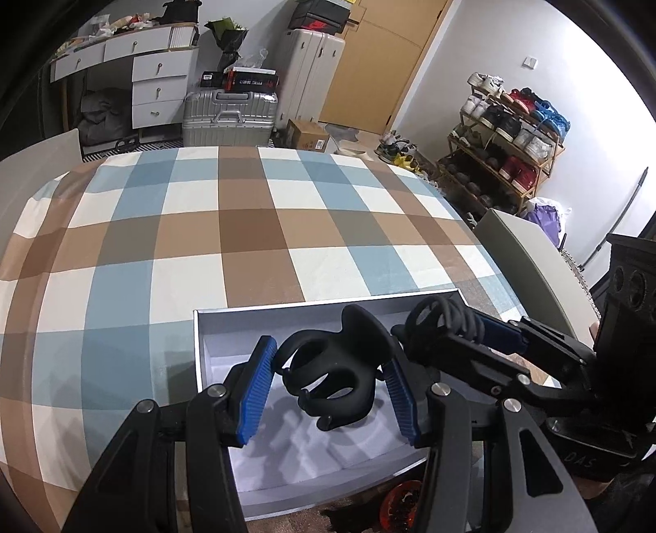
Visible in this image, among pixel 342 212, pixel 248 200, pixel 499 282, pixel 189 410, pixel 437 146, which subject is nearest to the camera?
pixel 189 410

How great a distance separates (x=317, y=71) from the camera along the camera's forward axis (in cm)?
106.3

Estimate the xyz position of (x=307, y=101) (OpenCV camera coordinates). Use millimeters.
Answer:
(-124, -1060, 1219)

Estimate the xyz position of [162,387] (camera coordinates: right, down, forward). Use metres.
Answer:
(-0.110, 0.071, 0.130)

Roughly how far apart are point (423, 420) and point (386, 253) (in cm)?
23.5

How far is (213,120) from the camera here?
0.95m

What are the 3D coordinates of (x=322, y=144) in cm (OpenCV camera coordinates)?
(-3.6, -74.2, 124.2)

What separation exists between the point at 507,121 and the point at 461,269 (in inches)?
49.85

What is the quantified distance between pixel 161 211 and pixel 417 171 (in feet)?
5.26

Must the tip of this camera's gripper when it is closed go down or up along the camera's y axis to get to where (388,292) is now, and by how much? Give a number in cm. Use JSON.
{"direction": "up", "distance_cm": 2.3}

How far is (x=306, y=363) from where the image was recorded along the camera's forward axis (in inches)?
4.04

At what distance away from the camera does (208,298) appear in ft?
0.60

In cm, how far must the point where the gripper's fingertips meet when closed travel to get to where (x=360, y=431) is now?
7.7

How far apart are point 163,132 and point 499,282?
1.70 m

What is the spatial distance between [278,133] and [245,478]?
1612mm

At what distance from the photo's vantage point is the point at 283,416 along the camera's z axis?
0.476ft

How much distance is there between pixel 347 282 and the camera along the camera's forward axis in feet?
0.78

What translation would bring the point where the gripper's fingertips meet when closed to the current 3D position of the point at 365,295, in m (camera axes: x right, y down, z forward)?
(0.035, -0.020, 0.103)

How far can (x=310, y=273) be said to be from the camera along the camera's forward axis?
0.23 m

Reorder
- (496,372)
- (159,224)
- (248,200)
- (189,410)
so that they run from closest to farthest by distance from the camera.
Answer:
(189,410), (496,372), (159,224), (248,200)

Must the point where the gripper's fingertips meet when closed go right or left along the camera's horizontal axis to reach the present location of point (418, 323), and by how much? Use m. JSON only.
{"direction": "right", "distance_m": 0.048}

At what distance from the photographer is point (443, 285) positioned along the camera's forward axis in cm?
28.2

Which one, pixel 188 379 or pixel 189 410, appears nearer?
pixel 189 410

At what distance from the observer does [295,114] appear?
1.26m

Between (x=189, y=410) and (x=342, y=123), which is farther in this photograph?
(x=342, y=123)

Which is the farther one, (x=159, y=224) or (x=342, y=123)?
(x=342, y=123)

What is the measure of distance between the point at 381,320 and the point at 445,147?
2.04 meters
